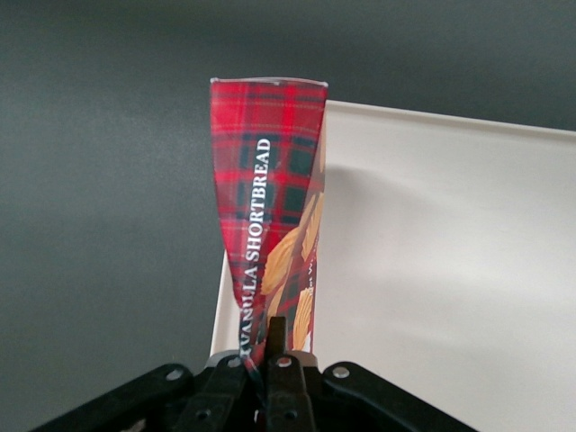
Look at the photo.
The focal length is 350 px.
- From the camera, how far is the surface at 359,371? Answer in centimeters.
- About 10.9 cm from the camera.
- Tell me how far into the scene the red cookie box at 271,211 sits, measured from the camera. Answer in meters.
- About 0.115 m.
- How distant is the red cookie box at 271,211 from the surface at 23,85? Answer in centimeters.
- My estimate is 31.0 cm.
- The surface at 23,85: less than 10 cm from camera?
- nope
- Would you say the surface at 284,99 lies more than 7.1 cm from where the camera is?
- yep
